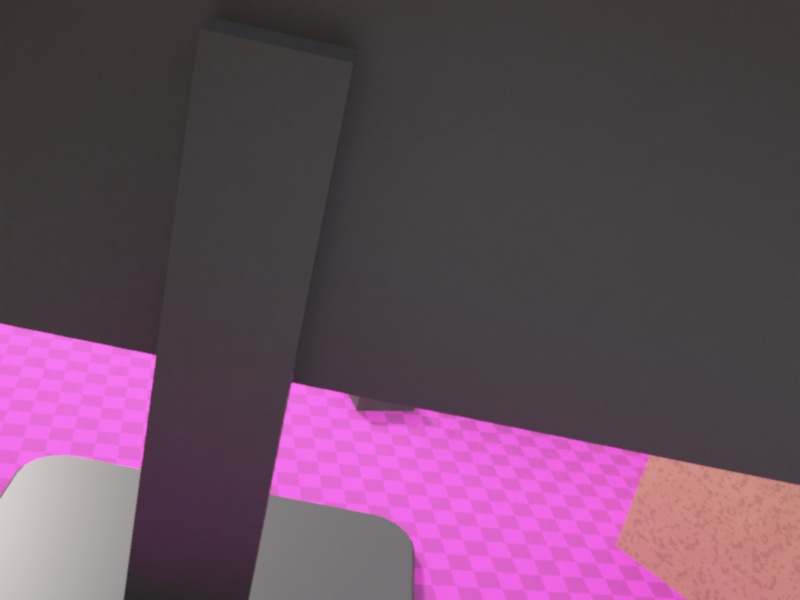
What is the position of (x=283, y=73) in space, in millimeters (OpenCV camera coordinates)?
(-41, -80, 356)

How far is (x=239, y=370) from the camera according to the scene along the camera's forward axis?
1.331ft

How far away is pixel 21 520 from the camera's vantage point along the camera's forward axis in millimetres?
503

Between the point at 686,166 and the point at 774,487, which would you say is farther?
the point at 774,487

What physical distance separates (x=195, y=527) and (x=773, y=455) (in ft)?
0.845

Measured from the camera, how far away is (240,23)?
0.375 meters

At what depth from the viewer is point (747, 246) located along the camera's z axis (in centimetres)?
40.7

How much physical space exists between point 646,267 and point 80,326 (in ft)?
0.786

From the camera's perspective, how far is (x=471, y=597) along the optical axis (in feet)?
1.771

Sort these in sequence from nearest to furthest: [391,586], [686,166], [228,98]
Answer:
[228,98] < [686,166] < [391,586]

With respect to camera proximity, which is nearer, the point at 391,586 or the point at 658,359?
the point at 658,359

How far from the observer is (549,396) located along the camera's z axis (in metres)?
0.438

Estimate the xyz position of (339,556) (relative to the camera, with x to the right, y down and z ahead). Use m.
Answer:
(-0.032, 0.136, 0.531)

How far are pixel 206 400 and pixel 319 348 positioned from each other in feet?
0.173

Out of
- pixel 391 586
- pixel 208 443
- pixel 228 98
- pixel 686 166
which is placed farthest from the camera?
pixel 391 586

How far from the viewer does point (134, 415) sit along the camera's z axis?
0.626 m

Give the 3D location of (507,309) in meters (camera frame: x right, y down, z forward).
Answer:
(0.045, 0.004, 0.421)

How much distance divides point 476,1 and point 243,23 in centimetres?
8.7

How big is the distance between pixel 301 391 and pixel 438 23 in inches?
14.63

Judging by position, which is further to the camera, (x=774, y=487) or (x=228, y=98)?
(x=774, y=487)

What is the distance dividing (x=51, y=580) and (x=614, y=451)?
40.0 cm

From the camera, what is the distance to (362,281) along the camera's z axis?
16.43 inches

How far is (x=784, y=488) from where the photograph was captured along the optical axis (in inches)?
20.68
